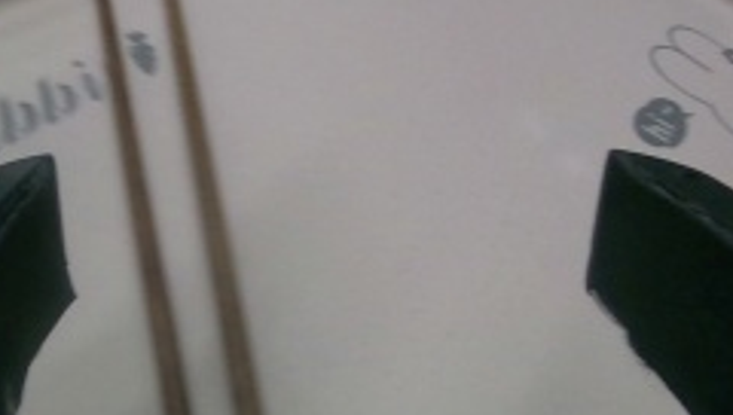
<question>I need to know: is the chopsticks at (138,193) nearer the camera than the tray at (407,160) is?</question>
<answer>yes</answer>
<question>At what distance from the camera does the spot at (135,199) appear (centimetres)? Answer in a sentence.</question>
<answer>In camera coordinates, the spot at (135,199) has a depth of 17.7 centimetres.</answer>
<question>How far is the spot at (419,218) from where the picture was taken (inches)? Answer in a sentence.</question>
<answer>Along the camera's viewing axis, the spot at (419,218) is 8.1 inches out.</answer>
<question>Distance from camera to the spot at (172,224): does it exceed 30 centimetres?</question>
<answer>no</answer>
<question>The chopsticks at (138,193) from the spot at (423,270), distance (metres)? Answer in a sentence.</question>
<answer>The segment joining the chopsticks at (138,193) and the spot at (423,270) has a length of 0.083 metres.</answer>
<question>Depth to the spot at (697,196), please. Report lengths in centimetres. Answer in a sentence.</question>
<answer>In camera coordinates, the spot at (697,196) has a depth of 8.9 centimetres.</answer>
